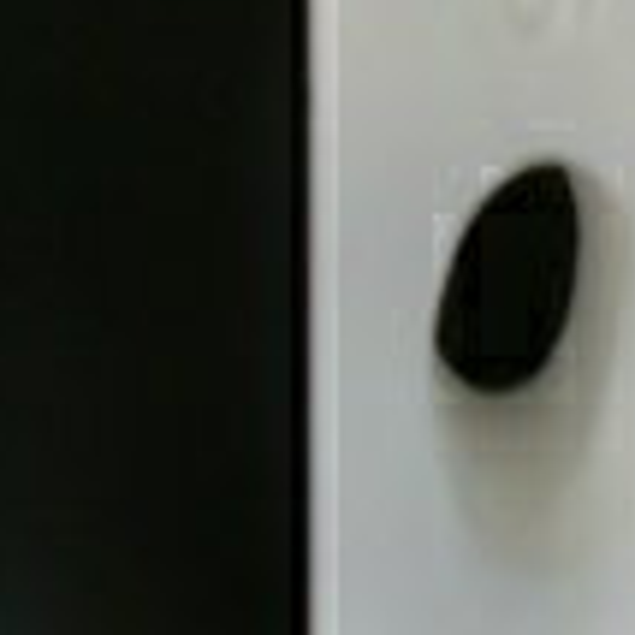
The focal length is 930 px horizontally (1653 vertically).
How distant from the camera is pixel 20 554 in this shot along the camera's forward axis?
3.67 inches

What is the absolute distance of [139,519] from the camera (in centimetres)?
9.3

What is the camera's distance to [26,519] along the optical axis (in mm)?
93

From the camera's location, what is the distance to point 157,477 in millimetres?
92

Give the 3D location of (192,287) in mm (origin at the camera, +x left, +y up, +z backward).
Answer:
(12, 2, -90)

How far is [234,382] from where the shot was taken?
0.091 m

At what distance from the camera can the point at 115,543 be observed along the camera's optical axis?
0.093 m

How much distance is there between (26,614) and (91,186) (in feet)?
0.079

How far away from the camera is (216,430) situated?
0.299ft

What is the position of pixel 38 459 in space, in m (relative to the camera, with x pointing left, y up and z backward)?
(0.026, -0.008, -0.093)

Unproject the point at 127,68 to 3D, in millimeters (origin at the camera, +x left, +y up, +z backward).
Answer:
(17, 13, -89)

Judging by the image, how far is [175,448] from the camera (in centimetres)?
9.2

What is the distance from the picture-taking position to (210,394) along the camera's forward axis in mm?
91
